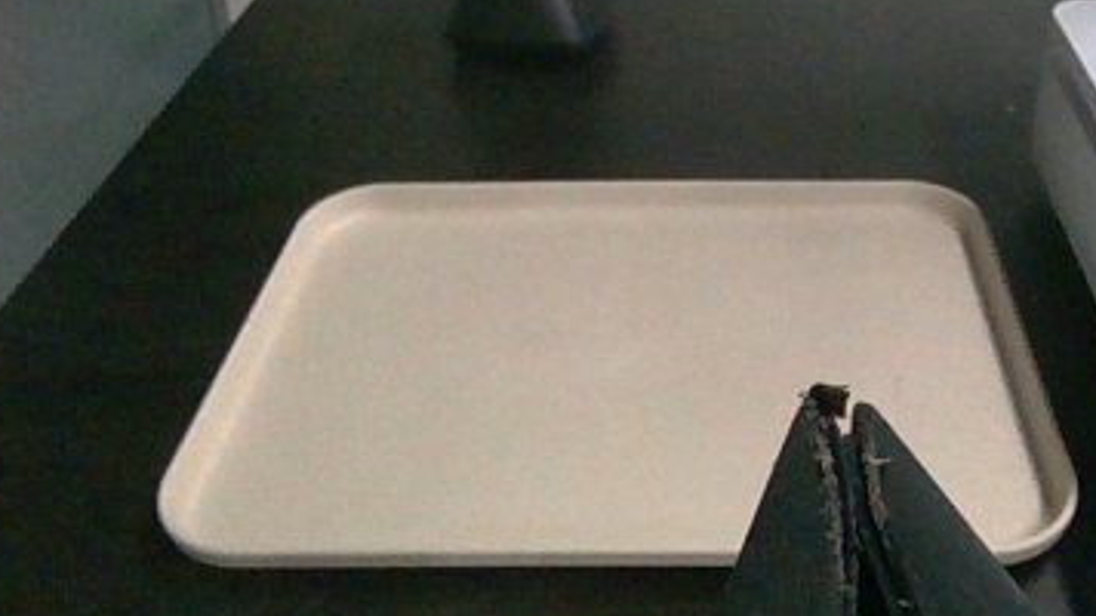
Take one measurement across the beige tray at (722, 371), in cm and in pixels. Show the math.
Actual size ≈ 30.1 cm
Edges: (215, 376), (1031, 369)
Apparent size = sqrt((1031 - 215)^2 + (376 - 369)^2) = 816 px
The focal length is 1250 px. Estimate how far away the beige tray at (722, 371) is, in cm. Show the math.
Depth = focal length * actual size / apparent size = 1250 * 30.1 / 816 = 46.1 cm
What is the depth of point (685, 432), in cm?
44.4
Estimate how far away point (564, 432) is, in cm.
44.6
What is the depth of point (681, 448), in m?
0.44
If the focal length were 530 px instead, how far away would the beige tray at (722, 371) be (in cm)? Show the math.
Depth = focal length * actual size / apparent size = 530 * 30.1 / 816 = 19.6 cm
